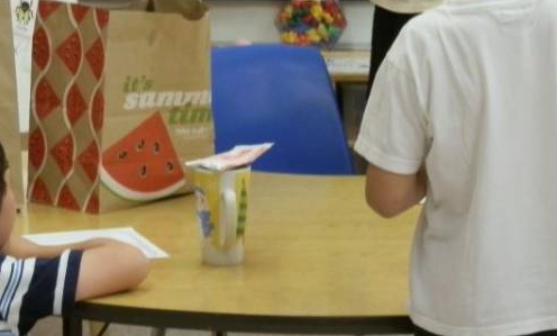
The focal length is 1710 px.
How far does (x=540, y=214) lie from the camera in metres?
2.01

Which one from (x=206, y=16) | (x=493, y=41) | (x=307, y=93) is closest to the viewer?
(x=493, y=41)

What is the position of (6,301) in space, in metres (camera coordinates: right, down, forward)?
(-0.33, 0.16, 2.07)

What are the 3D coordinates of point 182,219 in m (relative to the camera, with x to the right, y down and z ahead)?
(-0.14, 0.08, 2.51)

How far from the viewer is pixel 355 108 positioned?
444 cm

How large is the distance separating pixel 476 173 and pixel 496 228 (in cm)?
7

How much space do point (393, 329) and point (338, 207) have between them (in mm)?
523

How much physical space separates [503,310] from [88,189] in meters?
0.78

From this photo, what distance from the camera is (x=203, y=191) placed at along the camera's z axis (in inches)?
89.6

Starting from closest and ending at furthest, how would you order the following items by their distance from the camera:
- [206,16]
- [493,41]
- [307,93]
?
1. [493,41]
2. [206,16]
3. [307,93]

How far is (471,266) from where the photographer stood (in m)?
2.02

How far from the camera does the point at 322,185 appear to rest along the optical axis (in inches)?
108

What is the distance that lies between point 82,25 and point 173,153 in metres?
0.24

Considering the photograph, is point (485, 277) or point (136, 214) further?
point (136, 214)

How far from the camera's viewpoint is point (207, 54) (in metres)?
2.56

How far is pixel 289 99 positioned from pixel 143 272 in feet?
3.45

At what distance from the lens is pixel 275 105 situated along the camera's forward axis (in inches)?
124

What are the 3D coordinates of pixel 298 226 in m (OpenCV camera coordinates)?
(0.03, 0.09, 2.49)

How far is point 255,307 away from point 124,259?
0.18m

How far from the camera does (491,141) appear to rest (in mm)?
1986

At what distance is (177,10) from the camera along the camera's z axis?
260 cm

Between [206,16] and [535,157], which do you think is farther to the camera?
[206,16]

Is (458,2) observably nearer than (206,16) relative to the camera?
Yes
